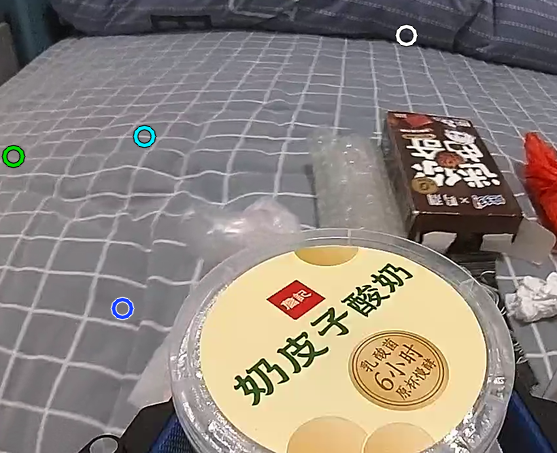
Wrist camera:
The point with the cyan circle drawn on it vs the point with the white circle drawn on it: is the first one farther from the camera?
no
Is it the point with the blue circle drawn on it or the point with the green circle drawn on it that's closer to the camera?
the point with the blue circle drawn on it
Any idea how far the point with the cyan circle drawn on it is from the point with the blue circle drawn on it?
~0.252 m
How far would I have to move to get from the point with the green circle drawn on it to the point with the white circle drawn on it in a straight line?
~0.738 m
